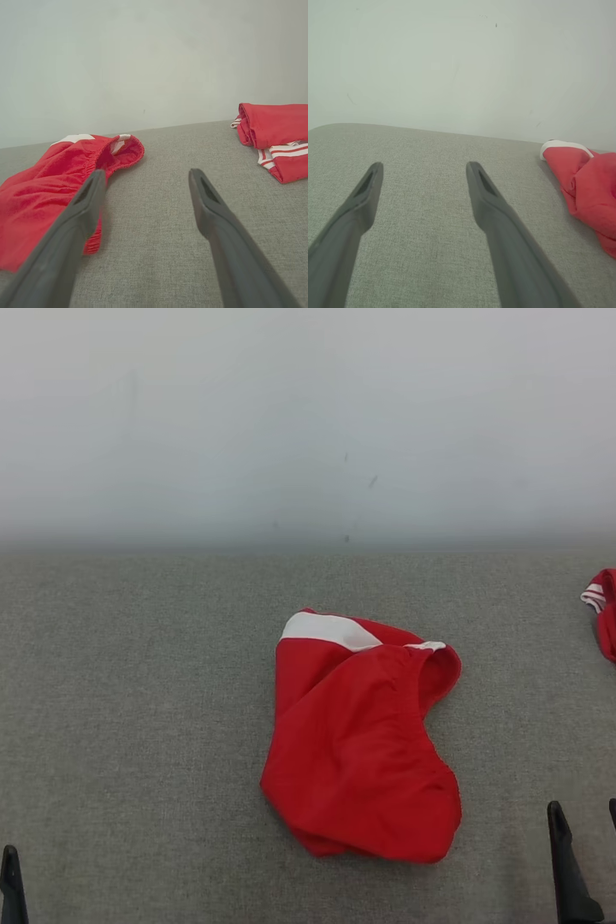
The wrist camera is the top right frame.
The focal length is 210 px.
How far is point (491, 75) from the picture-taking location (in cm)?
59.9

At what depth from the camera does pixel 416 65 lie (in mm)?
567

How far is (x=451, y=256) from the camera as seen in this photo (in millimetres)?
207

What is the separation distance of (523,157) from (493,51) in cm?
31.9

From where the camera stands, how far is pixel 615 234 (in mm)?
232

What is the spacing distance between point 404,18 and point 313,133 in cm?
36.8

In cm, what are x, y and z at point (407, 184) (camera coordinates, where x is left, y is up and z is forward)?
(7.6, -4.3, 28.0)

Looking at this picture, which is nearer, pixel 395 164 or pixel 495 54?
pixel 395 164

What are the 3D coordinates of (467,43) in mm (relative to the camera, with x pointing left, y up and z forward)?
(-14, 289, 559)

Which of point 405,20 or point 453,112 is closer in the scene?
point 405,20

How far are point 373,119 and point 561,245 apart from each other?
22.58 inches

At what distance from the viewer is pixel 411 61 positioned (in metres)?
0.560

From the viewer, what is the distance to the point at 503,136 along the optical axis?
0.679 metres

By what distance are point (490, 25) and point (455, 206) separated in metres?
0.490

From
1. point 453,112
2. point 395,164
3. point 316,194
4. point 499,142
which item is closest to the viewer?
point 316,194

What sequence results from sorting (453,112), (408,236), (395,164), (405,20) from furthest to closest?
(453,112)
(405,20)
(395,164)
(408,236)

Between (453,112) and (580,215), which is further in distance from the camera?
(453,112)

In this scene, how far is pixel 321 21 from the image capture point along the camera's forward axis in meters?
0.494

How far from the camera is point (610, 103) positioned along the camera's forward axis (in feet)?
2.179

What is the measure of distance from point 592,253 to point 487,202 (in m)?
0.225

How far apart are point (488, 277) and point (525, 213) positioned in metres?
0.104

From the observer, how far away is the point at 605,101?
25.95 inches

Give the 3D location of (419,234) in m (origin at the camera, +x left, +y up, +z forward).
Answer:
(0.046, -0.088, 0.219)
